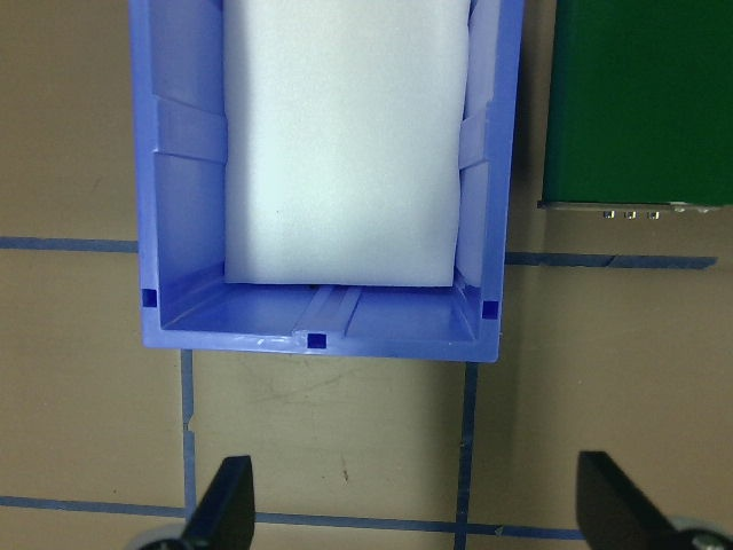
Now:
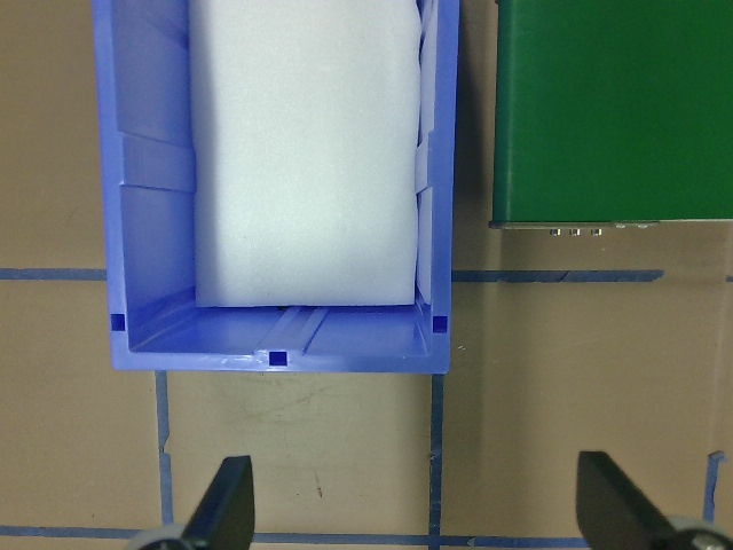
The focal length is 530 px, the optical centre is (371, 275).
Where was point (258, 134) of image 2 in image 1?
[294, 102]
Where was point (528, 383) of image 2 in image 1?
[567, 371]
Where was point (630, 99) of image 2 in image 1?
[698, 72]
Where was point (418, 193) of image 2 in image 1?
[463, 168]
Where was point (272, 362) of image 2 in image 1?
[310, 344]
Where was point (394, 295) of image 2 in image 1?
[432, 276]
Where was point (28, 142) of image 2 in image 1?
[52, 106]
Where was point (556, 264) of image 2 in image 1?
[602, 248]
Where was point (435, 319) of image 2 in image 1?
[485, 304]
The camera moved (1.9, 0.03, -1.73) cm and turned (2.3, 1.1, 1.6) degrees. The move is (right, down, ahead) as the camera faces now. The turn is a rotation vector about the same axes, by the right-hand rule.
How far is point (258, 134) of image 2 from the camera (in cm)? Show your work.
Match in image 1: (294, 102)
Lens distortion: small
Corrected for the turn = (294, 102) rotated by (-2.3, -1.1, -1.6) degrees = (280, 127)
Shift in x = 280 − 258 = 22 px
Pixels from centre = 280 − 371 = -91 px
Depth = (focal length × move right − pixels from centre × move ahead) / shift = (530 × 1.9 − (-91) × (-1.73)) / 22 = (1007 − 157.43) / 22 = 849.57 / 22 = 38.6 cm
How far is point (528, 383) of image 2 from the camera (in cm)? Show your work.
Match in image 1: (567, 371)
Lens distortion: small
Corrected for the turn = (567, 371) rotated by (-2.3, -1.1, -1.6) degrees = (560, 387)
Shift in x = 560 − 528 = 32 px
Pixels from centre = 560 − 371 = 189 px
Depth = (focal length × move right − pixels from centre × move ahead) / shift = (530 × 1.9 − 189 × (-1.73)) / 32 = (1007 − (-326.97)) / 32 = 1333.97 / 32 = 41.7 cm
